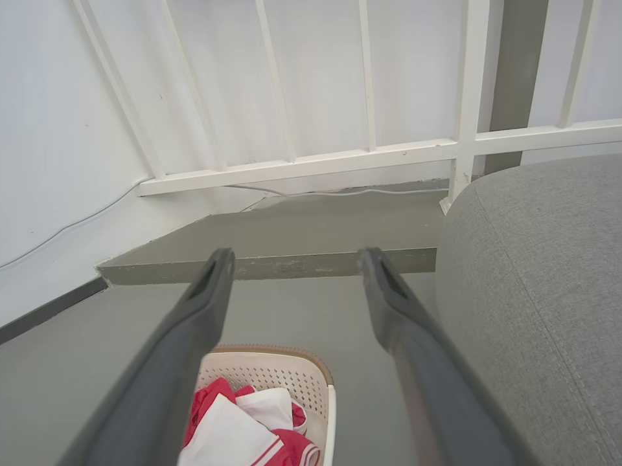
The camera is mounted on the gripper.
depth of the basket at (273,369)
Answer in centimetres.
49.7cm.
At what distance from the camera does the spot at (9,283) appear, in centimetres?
74.5cm.
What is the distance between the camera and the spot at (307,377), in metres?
0.472m.
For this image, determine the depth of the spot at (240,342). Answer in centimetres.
67.2cm.
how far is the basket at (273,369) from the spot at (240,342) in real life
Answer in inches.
7.8in.
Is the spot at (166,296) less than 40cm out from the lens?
No.
